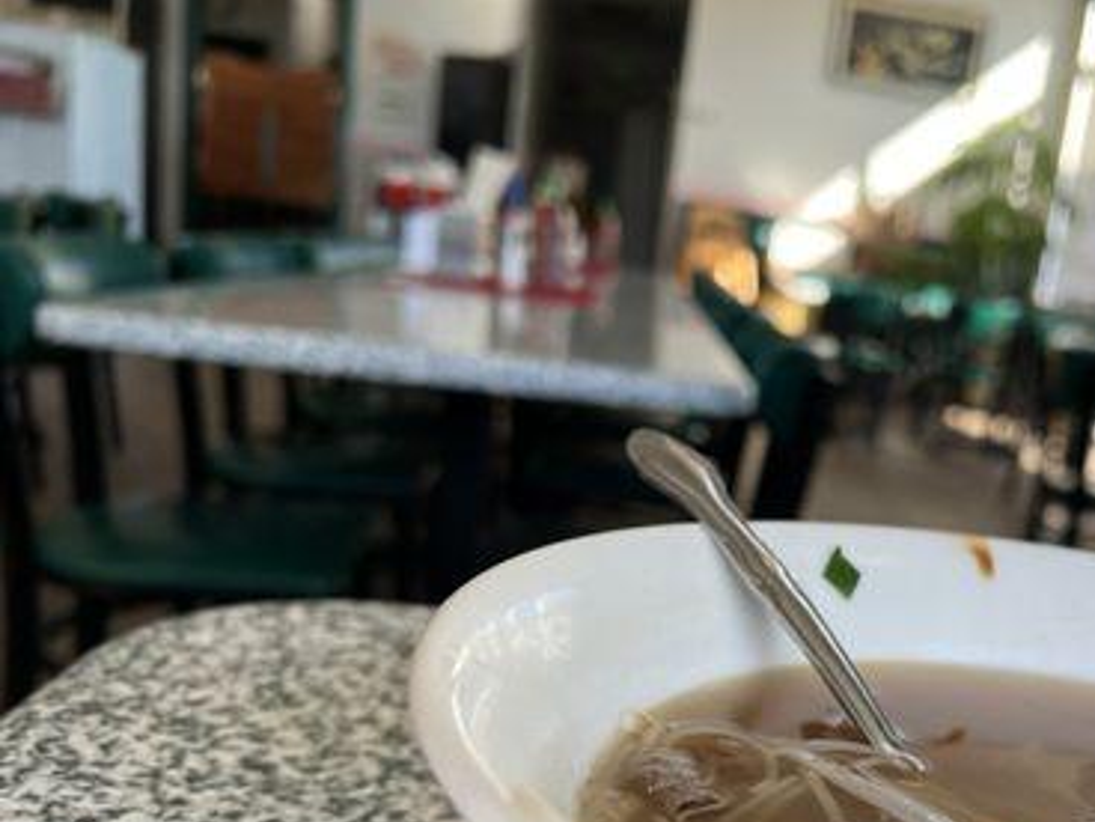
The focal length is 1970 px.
length of the chair seat cushion near (206, 549) (meters) = 0.38
distance from camera to the restaurant dining table near (435, 355) (meters) = 2.10
distance the chair seat cushion near (206, 549) to the restaurant dining table near (435, 355) (meters) = 0.39
farther object (the chair seat cushion near (206, 549) | the green chair near (302, 442)) = green chair
